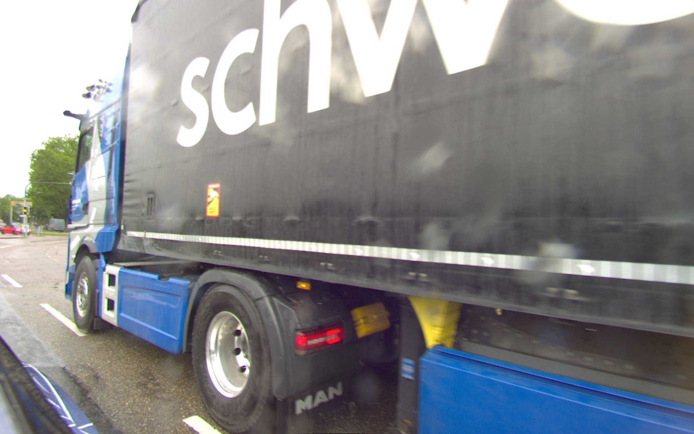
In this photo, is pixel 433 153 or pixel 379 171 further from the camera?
pixel 379 171

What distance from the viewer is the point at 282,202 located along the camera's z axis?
7.40 ft

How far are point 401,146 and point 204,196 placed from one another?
1.77 m

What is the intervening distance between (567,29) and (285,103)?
1.48 metres

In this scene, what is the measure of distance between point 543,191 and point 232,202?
6.43 ft

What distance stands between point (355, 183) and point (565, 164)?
917 millimetres

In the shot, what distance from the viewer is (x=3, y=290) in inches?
288

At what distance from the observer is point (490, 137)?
1415 millimetres

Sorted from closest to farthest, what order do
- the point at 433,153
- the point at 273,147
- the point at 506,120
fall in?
the point at 506,120 → the point at 433,153 → the point at 273,147

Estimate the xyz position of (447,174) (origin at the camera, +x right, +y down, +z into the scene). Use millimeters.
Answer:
(455, -171, 1551)

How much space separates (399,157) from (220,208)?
1.56 m

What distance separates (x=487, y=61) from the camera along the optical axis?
144 centimetres

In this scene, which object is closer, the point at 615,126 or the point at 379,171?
the point at 615,126

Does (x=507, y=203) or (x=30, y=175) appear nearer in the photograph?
(x=507, y=203)

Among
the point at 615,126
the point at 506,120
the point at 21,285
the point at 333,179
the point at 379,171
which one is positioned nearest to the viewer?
the point at 615,126

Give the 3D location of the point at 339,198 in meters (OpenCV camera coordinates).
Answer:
(-0.01, -0.09, 1.93)

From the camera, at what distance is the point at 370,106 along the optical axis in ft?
5.91

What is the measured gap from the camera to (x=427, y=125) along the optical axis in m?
1.61

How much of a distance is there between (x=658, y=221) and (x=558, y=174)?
1.02 ft

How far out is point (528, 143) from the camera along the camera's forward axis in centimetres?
132

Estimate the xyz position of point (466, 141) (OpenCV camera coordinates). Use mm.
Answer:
(515, -297, 1489)

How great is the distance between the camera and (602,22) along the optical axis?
4.04 feet

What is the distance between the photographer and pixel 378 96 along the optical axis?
5.70 ft
